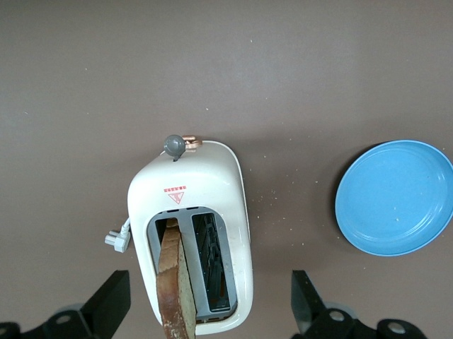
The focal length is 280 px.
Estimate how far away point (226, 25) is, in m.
0.404
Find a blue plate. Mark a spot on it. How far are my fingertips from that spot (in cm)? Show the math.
Where the fingertips would meet: at (211, 275), depth ≈ 16.4 cm
Blue plate: at (396, 198), depth ≈ 46.1 cm
Forward = object depth − fingertip depth = 46.1 − 16.4 = 29.7 cm
Right of the fingertips ≈ 29.3 cm
Down from the fingertips ≈ -1.8 cm
Distance = √(forward² + right² + down²) = √(29.7² + 29.3² + (-1.8)²) = 41.8 cm
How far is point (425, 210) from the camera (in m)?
0.464
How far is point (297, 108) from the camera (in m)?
0.431
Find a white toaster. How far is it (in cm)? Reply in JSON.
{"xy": [192, 191], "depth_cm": 29.1}
